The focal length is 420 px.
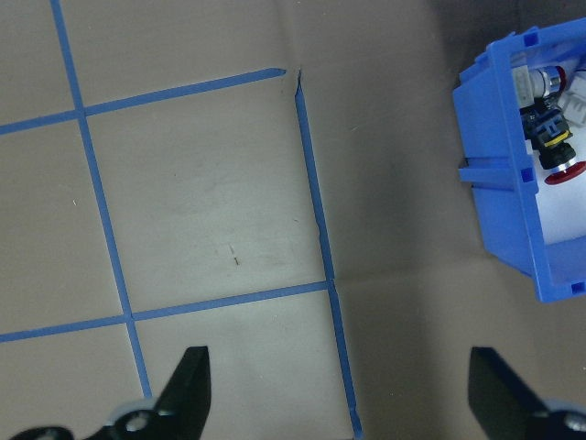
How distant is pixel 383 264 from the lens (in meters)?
0.47

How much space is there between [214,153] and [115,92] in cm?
12.6

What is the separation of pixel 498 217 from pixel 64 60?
1.568 ft

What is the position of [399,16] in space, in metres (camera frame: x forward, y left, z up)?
(0.434, -0.105, 0.209)

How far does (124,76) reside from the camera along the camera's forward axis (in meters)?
0.46

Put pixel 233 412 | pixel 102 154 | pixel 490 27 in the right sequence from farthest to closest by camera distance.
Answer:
pixel 233 412 → pixel 102 154 → pixel 490 27

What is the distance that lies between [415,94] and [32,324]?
0.51 m

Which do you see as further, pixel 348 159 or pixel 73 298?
pixel 73 298

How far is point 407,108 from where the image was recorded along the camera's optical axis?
446mm

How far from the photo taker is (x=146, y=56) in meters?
0.45

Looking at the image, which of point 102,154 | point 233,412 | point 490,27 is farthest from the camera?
point 233,412

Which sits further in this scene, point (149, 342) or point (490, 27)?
point (149, 342)

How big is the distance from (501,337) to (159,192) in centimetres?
41.4

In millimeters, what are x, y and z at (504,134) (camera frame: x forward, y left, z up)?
(328, -161, 67)

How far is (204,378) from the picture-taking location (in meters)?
0.14

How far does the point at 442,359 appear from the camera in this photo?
48.0cm

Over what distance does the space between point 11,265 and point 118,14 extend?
1.018 ft

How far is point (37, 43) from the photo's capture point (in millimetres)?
458

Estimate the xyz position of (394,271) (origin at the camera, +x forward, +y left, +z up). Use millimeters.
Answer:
(470, -108, -57)

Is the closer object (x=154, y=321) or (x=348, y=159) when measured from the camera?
(x=348, y=159)

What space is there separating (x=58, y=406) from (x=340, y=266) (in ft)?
1.27

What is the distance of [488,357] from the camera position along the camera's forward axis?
129 millimetres

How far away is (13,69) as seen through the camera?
18.23 inches
